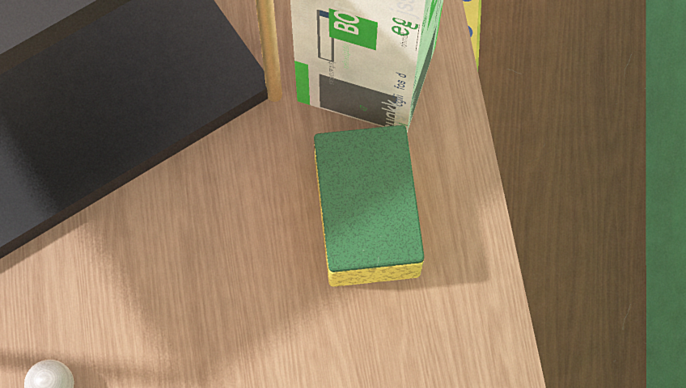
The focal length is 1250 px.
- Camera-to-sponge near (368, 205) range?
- 75.0 cm.
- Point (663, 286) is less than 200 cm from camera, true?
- Yes.
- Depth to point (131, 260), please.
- 77.8 cm.
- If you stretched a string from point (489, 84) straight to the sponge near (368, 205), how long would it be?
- 76.0 cm.
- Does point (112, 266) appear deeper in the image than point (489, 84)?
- No.
